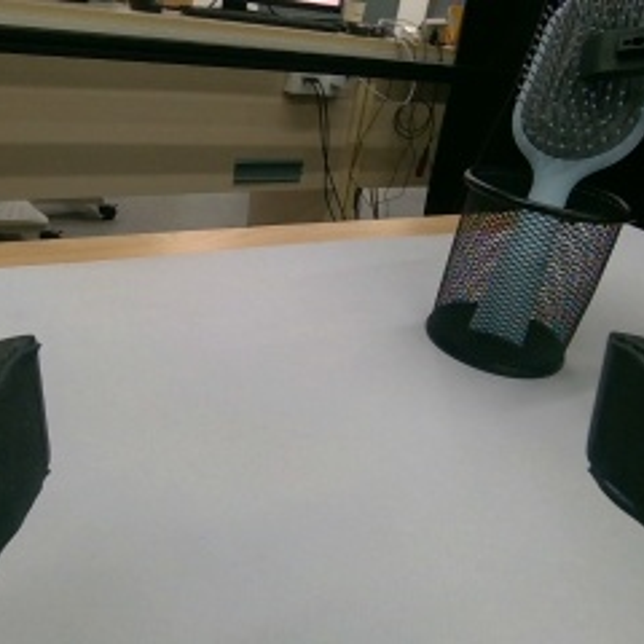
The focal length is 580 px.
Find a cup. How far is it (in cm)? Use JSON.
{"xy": [521, 275], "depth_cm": 30.1}
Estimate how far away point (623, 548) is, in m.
0.22
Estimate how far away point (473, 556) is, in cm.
20.8
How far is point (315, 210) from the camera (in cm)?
176.5
